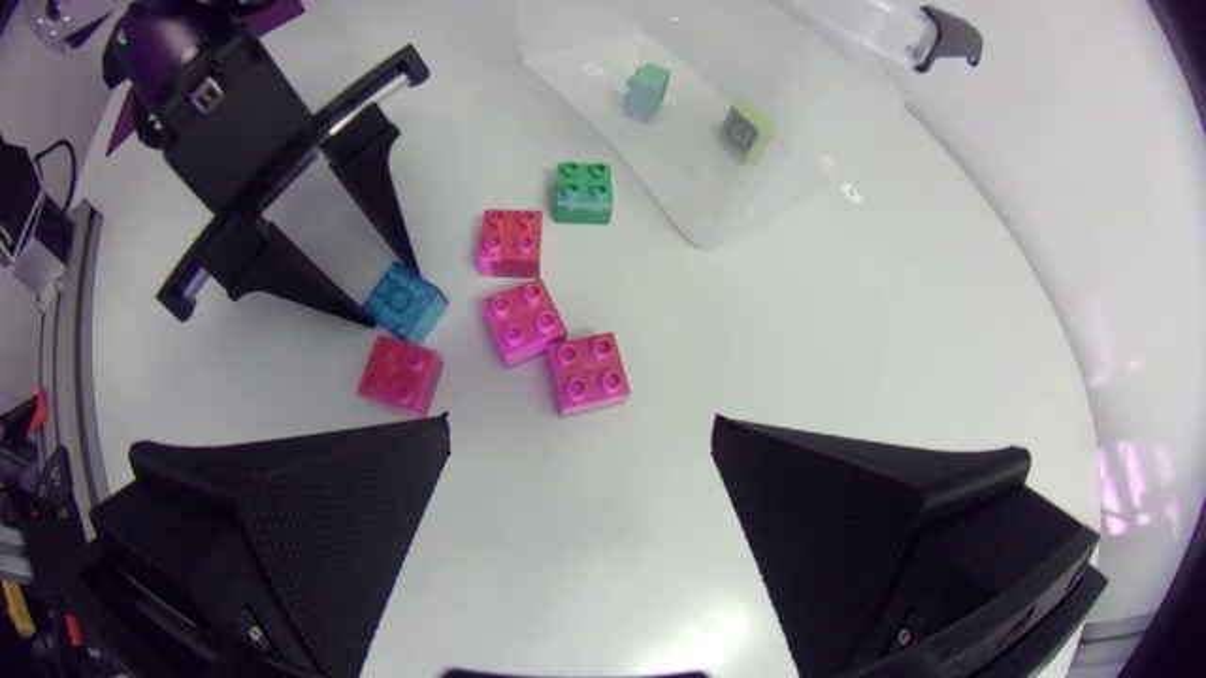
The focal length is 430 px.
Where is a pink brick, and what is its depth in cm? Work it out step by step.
Location: (521, 311)
Endpoints: (512, 289), (538, 354)
Span in the image = sqrt((538 - 512)**2 + (354 - 289)**2) = 70 px
True span ~ 3.4 cm
Distance from the camera = focal length * true span / span in the image = 430 * 3.4 / 70 = 20.9 cm
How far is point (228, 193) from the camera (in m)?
0.093
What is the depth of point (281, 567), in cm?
3.9
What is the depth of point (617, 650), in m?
0.157
